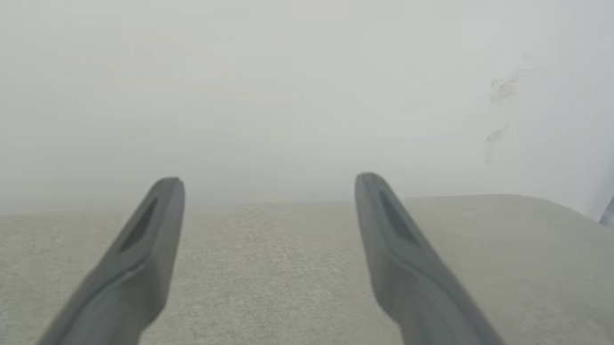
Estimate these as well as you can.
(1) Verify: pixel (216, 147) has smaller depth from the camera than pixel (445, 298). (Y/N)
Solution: N
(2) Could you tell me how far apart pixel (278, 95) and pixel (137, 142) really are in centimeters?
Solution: 19.0 centimetres
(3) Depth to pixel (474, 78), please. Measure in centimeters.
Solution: 72.3 centimetres
